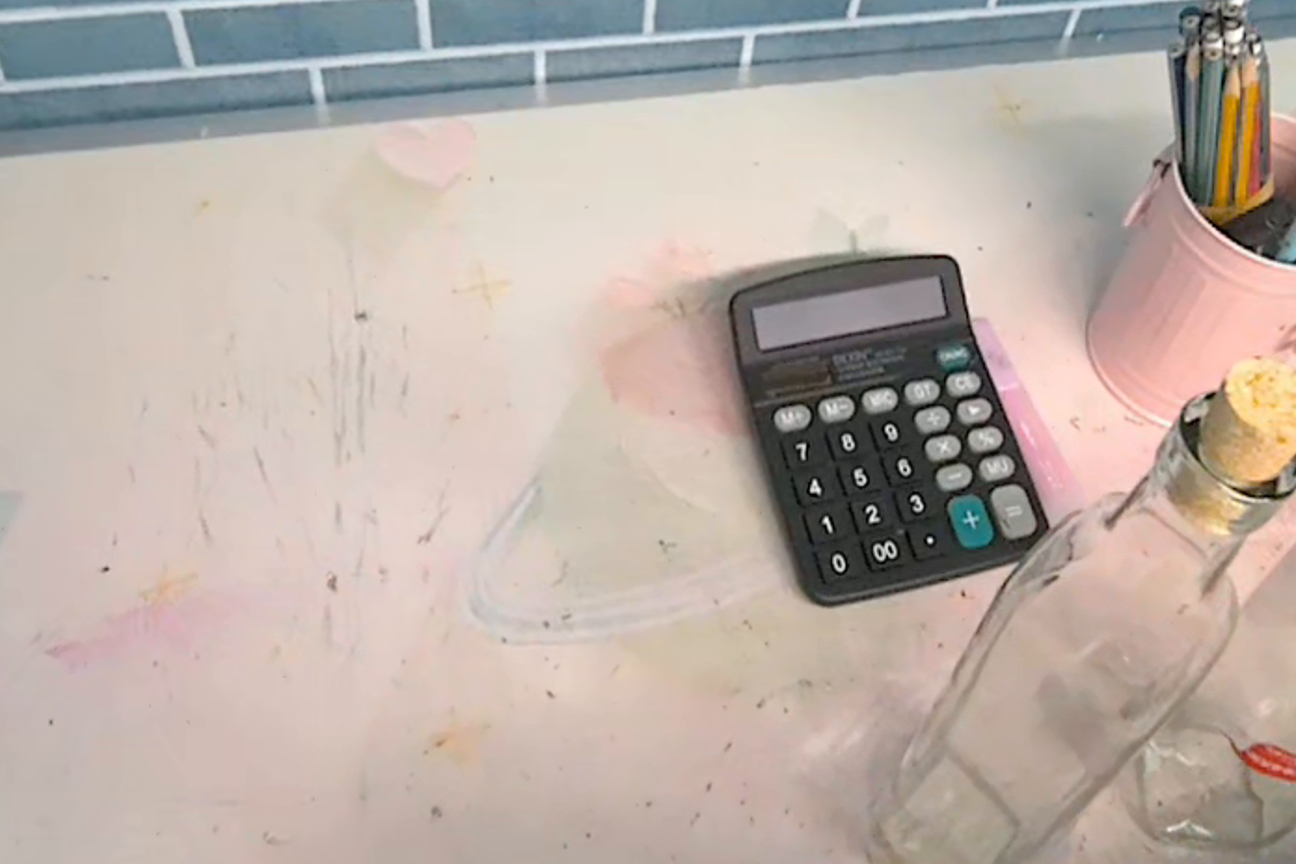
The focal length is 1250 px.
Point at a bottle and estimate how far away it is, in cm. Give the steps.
Pixel: (1110, 617)
Opposite edges: (1025, 561), (1179, 701)
Size in pixels = sqrt((1179 - 1025)^2 + (701 - 561)^2) = 208 px
Actual size: about 5.3 cm
Depth = focal length * actual size / size in pixels = 1250 * 5.3 / 208 = 31.9 cm
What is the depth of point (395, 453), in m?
0.56
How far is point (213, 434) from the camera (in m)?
0.56
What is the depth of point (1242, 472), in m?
0.28
